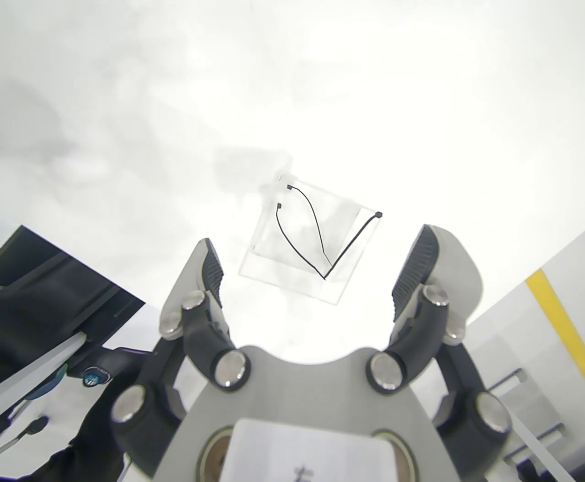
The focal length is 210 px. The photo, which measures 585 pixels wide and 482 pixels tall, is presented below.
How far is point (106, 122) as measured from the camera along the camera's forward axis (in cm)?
16.6

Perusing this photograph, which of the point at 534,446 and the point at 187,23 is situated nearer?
the point at 187,23

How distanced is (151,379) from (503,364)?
184.4 cm

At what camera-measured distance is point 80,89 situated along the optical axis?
0.521ft

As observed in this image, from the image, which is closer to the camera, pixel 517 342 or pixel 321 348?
pixel 321 348

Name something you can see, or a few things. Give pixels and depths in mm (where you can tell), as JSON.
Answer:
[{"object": "clear sheet", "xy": [273, 264]}, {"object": "tabletop", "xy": [320, 92], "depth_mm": 176}, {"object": "zip ties", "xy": [348, 246]}]

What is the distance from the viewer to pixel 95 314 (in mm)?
537

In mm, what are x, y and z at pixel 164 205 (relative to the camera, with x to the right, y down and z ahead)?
(-135, -18, 188)

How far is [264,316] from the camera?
22.9 cm

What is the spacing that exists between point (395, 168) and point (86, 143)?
0.271 meters

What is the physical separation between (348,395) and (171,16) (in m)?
0.253

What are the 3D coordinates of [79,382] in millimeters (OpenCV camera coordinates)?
(-1112, 757, 974)

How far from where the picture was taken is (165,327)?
0.076 metres

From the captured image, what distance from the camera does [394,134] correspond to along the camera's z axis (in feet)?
0.630

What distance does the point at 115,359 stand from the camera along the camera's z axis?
0.562 metres

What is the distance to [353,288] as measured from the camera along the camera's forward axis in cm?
23.1

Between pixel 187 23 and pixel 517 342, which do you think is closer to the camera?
pixel 187 23

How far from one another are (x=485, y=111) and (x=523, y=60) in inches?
2.07
